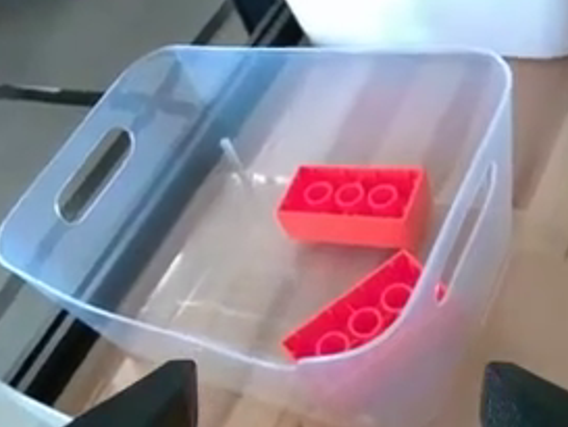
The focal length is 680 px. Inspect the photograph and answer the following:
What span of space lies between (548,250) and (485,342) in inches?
1.97

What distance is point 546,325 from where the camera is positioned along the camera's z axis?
0.260 metres

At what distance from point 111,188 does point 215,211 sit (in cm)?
6.1

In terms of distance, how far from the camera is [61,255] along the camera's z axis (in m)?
0.318

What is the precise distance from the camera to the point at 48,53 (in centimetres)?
282.0

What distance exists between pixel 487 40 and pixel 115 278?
0.234 meters

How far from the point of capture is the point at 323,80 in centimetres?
41.2

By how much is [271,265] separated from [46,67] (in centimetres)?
263.7

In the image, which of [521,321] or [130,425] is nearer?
[130,425]

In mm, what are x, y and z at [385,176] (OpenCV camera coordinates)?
(47, -16, 311)

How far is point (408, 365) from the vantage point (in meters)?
0.214

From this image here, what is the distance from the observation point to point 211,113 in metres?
0.383

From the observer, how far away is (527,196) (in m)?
0.306

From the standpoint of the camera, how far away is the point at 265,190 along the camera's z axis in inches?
14.79

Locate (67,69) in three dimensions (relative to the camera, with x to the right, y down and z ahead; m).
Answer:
(-0.831, -0.545, 2.653)

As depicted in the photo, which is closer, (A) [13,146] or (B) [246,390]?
(B) [246,390]

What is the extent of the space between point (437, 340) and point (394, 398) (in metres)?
0.025

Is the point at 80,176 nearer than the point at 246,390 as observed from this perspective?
No

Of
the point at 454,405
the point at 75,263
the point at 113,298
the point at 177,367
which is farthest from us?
the point at 113,298

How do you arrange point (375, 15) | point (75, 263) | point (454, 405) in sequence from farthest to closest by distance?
point (375, 15) > point (75, 263) > point (454, 405)

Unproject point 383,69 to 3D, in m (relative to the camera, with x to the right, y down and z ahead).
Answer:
(0.058, -0.083, 0.403)

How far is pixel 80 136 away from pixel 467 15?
207mm

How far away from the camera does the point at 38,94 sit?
2.608m
